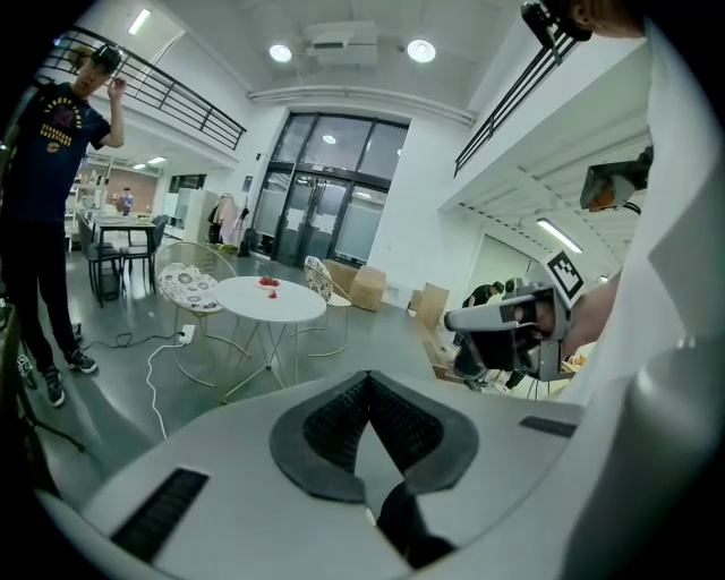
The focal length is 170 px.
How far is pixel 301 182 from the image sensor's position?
389.6cm

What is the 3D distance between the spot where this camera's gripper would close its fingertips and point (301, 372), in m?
1.27

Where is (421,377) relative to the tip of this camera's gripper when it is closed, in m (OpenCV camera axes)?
(0.566, 0.809, 1.431)

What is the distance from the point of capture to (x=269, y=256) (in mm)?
4365

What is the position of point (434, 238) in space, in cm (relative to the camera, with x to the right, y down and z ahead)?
(157.7, -117.6, 358.3)

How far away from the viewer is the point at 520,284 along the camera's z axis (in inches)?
7.47

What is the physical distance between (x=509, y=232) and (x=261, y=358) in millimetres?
5273

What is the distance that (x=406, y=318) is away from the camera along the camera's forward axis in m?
3.27

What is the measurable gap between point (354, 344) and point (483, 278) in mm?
3682

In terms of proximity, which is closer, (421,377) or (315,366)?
(315,366)

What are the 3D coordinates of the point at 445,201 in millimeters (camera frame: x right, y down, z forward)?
(1631, -1795, 2997)

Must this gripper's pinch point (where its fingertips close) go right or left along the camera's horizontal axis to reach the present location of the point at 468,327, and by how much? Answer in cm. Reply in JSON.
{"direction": "right", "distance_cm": 10.9}

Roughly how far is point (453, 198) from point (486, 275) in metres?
2.13

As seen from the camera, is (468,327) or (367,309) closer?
(468,327)

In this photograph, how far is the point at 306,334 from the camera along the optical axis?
1654 mm

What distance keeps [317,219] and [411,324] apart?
333.0cm

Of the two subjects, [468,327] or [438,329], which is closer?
[468,327]

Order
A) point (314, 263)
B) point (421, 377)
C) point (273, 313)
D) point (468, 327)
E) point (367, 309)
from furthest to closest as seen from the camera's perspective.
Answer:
point (367, 309) > point (421, 377) > point (314, 263) > point (273, 313) > point (468, 327)

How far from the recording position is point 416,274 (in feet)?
12.34

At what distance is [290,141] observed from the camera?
367.5 centimetres

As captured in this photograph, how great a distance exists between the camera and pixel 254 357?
3.622 ft

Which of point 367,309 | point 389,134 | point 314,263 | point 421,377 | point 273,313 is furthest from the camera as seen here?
point 389,134

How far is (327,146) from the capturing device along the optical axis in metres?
3.64

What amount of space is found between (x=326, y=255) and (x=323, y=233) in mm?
551

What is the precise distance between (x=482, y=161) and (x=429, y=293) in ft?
9.03

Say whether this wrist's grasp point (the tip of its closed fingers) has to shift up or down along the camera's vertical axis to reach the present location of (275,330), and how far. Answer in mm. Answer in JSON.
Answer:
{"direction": "down", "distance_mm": 324}

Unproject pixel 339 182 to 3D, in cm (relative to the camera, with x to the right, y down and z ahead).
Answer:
(-61.3, -269.6, 383.2)
